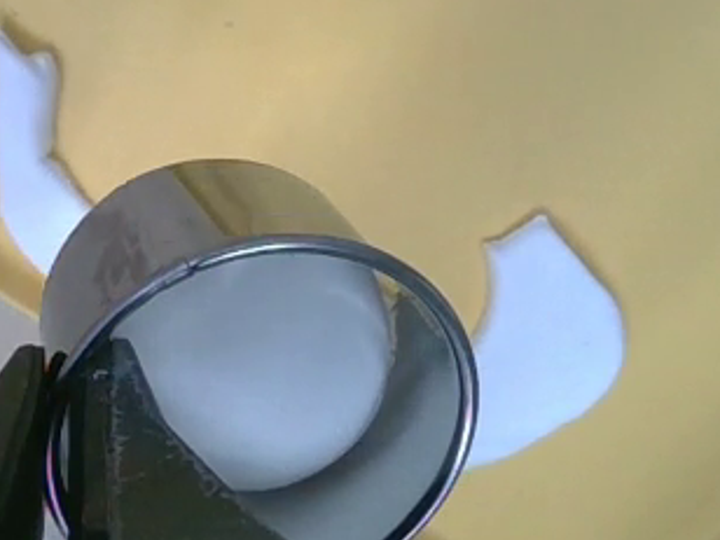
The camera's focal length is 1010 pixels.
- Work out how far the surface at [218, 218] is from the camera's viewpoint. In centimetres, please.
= 13.6
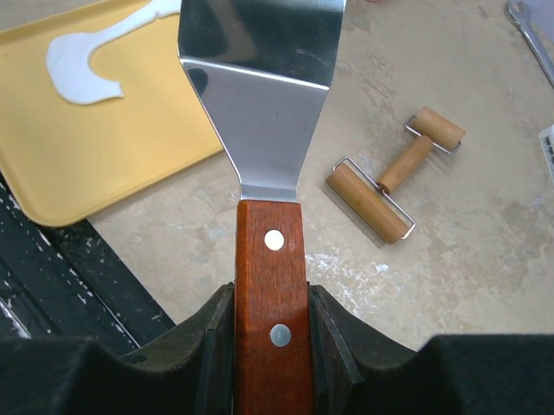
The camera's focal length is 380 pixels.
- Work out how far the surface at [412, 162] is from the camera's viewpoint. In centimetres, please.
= 44.0
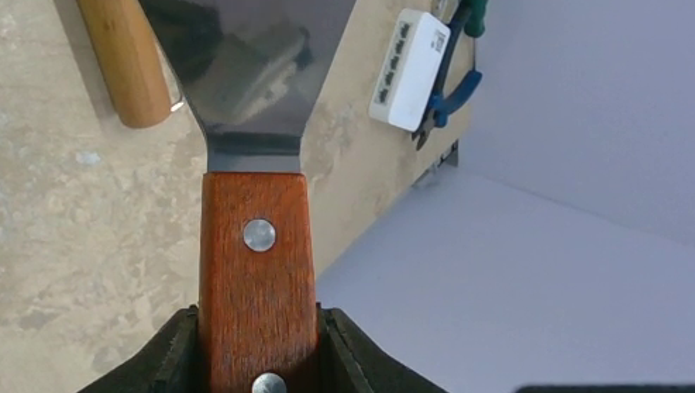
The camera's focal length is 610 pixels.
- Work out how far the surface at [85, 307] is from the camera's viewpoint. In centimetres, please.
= 35.8
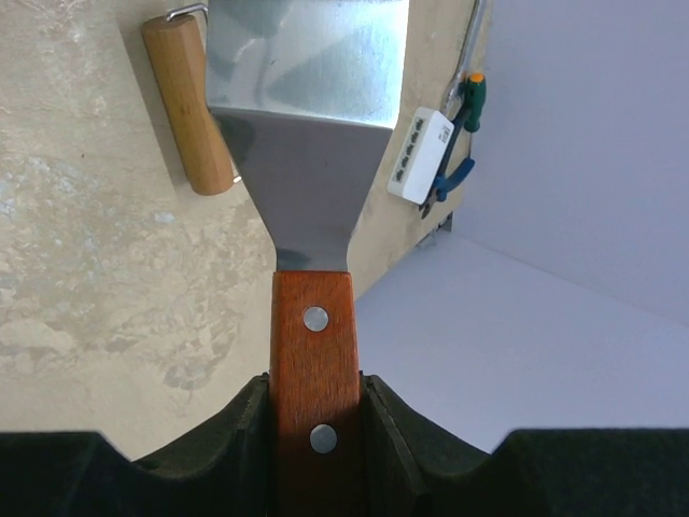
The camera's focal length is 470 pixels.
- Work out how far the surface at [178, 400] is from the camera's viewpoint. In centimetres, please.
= 39.9
